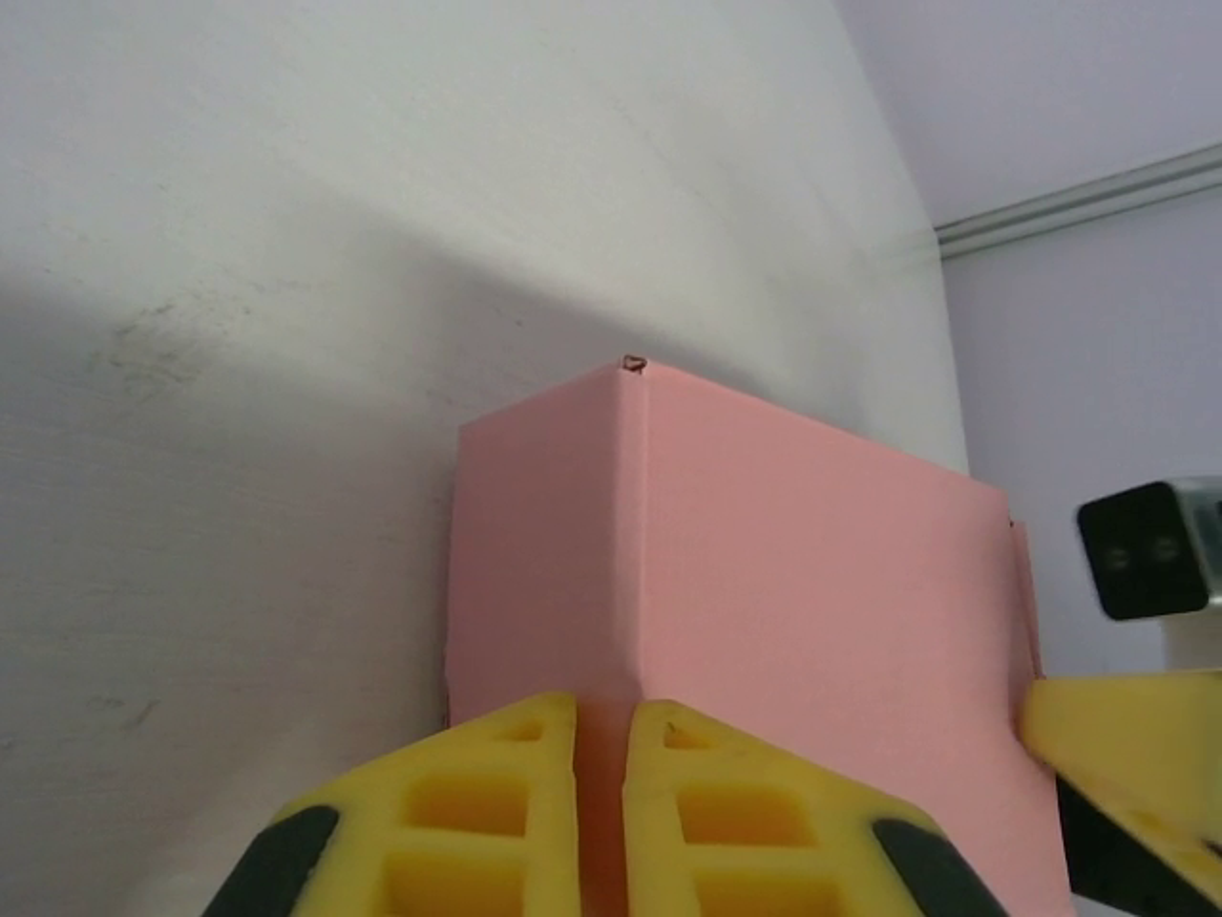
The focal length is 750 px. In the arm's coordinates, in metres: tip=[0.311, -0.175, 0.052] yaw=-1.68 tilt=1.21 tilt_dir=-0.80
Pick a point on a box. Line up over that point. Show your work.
Box: at (764, 572)
Where the gripper would land: (395, 734)
Error right in the image ≈ 0.032 m
Error up in the image ≈ 0.026 m
Image right, in the arm's axes = (cos(yaw), sin(yaw)) = (cos(-1.68), sin(-1.68)) = (-0.109, -0.994)
Image up, in the arm's axes = (-sin(yaw), cos(yaw)) = (0.994, -0.109)
Move = error right · image right + error up · image up = 0.032 · (-0.109, -0.994) + 0.026 · (0.994, -0.109) = (0.022, -0.035) m
New position = tip + move = (0.311, -0.175) + (0.022, -0.035) = (0.333, -0.210) m
Length of the move = √(0.022² + (-0.035)²) = 0.041 m
Lined up before the move (within 0.02 m)? 0.041 ≥ 0.02, so no
